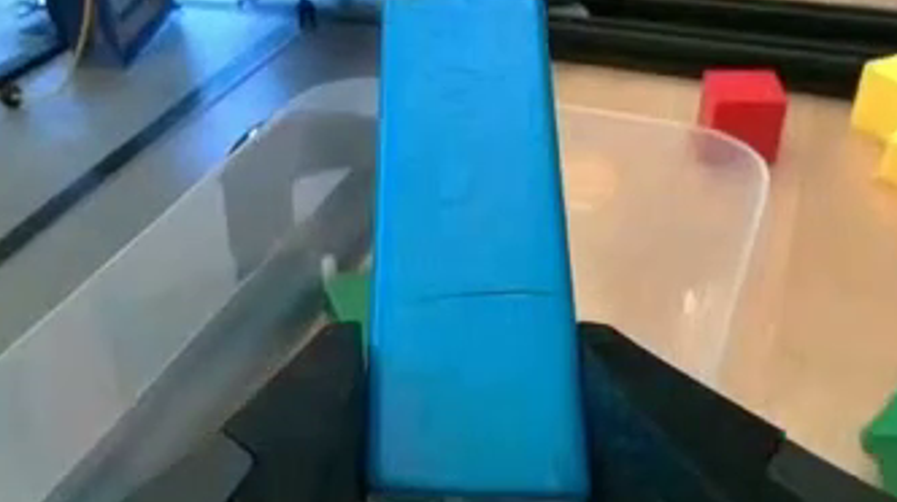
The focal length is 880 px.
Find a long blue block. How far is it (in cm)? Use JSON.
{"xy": [463, 206], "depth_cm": 10.7}
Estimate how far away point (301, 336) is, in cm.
29.4
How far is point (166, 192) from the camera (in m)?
2.11
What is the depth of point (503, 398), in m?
0.09
